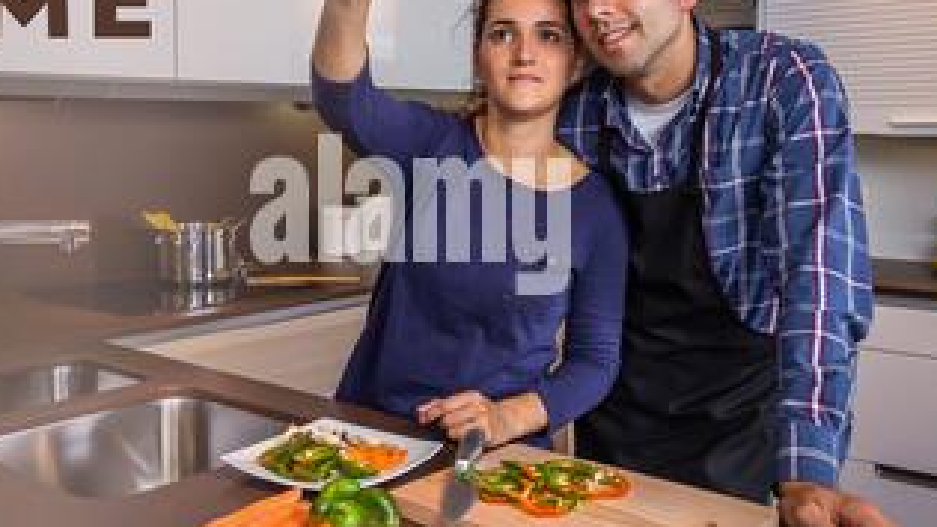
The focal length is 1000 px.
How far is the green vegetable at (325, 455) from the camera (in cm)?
99.7
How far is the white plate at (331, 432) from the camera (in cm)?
104.5
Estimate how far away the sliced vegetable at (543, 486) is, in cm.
92.7
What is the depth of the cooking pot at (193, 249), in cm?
237.7
